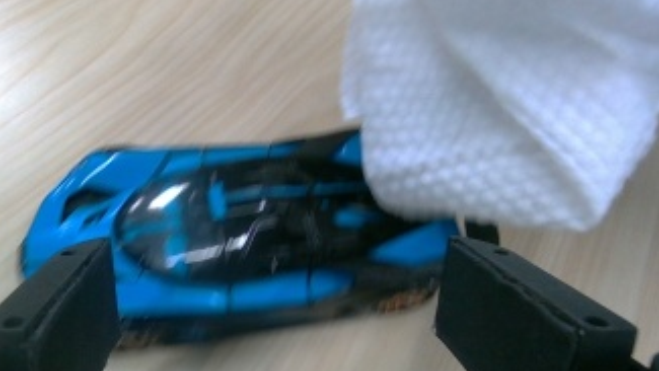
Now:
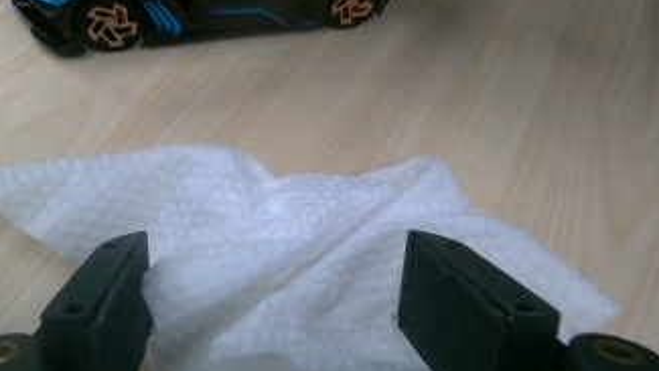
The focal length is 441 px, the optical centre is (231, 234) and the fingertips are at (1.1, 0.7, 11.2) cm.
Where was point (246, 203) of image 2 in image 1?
out of view
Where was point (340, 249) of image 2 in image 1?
out of view
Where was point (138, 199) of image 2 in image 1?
out of view
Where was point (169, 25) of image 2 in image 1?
[193, 334]
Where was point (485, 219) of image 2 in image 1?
out of view
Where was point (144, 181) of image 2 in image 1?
out of view
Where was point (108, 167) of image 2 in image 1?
out of view
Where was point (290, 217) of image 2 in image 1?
out of view
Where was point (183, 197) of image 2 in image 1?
out of view
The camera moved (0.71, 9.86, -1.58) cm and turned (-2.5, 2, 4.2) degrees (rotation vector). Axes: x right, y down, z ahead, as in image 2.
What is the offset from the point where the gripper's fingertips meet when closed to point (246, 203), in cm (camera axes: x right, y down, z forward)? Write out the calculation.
In image 1: out of view, so can't triangulate
Depth by eye: about 10.9 cm
Right of the camera = (x - centre x) * depth / focal length = (246 - 231) * 10.9 / 441 = 0.4 cm
Down from the camera = (y - centre y) * depth / focal length = (203 - 234) * 10.9 / 441 = -0.8 cm
Offset = (right, down, depth) - fingertips = (0.4, -0.8, 10.9) - (1.1, 0.7, 11.2) = (-0.7, -1.5, -0.3) cm
Between the fingers? maybe
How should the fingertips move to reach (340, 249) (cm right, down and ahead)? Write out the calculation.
In image 1: out of view, so can't triangulate
Depth by eye: about 10.4 cm
Right of the camera = (x - centre x) * depth / focal length = (340 - 231) * 10.4 / 441 = 2.6 cm
Down from the camera = (y - centre y) * depth / focal length = (249 - 234) * 10.4 / 441 = 0.4 cm
Offset = (right, down, depth) - fingertips = (2.6, 0.4, 10.4) - (1.1, 0.7, 11.2) = (1.5, -0.3, -0.8) cm
Between the fingers? yes
